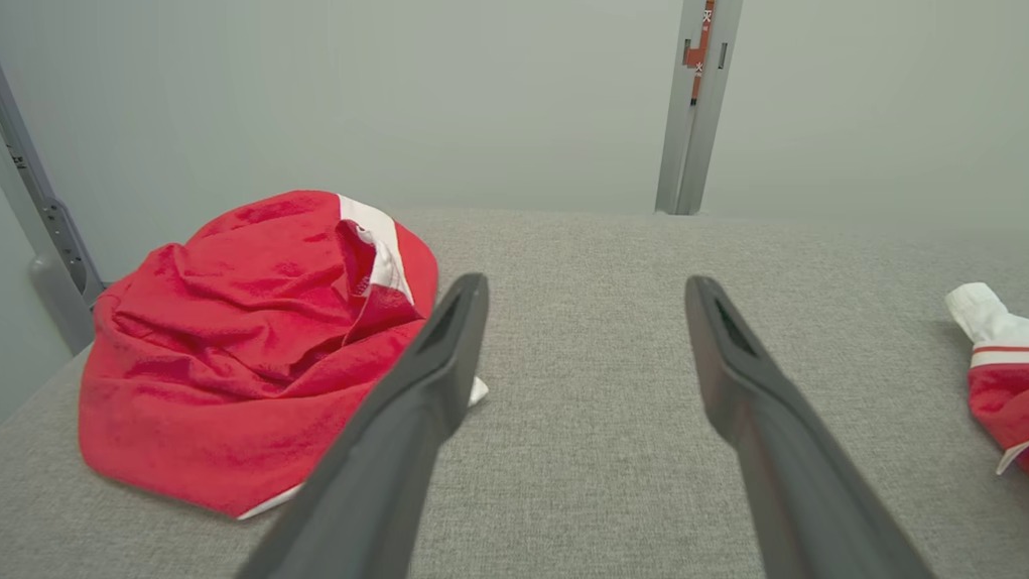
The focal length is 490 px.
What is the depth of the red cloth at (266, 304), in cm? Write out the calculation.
Real size ≈ 21.5 cm
Edge pixels: (129, 483), (347, 199)
Apparent size = √((347 − 129)² + (483 − 199)²) = 358 px
Depth = focal length × real size ÷ apparent size = 490 × 21.5 ÷ 358 = 29.4 cm
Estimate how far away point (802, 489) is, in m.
0.061
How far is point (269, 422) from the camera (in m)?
0.216
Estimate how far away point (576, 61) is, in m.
0.685
